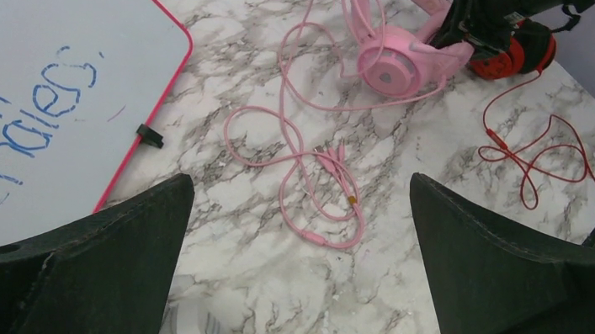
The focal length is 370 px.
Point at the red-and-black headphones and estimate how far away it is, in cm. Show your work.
Pixel: (528, 56)
Edge pixels: (489, 79), (551, 31)
Span in pixels = √((551 − 489)² + (79 − 31)²) = 78 px
Real span ≈ 12.4 cm
Depth = focal length × real span / span in pixels = 370 × 12.4 / 78 = 58.8 cm
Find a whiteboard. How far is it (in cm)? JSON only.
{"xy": [75, 47], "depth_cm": 39.1}
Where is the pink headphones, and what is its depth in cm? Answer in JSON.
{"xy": [402, 64], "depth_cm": 47.5}
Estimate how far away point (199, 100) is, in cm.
51.9
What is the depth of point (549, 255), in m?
0.07
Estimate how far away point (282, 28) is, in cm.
60.5
